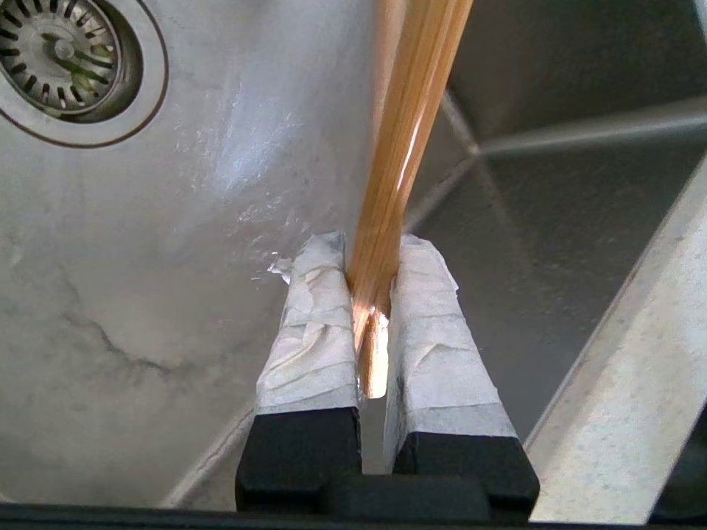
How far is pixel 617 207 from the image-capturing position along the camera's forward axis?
1.114 feet

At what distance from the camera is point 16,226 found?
308mm

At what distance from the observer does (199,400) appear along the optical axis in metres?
0.372

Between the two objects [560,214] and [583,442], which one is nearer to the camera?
[583,442]

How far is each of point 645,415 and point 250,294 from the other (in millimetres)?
279

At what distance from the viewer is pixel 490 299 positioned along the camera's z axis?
13.79 inches

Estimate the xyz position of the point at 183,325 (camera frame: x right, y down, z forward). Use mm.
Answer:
(-133, 48, 366)

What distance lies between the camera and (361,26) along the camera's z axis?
1.394 feet

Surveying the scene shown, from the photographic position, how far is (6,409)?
0.997 feet

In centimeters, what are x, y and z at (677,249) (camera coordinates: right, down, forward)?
(18.8, -0.9, 29.4)

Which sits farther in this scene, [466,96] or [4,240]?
[466,96]

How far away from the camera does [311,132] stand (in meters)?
0.411

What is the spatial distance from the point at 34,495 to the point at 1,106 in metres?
0.267

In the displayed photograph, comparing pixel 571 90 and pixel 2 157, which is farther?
pixel 571 90

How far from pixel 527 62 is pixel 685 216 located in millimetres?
179

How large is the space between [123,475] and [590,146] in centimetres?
44.5

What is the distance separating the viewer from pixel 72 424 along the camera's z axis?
324mm
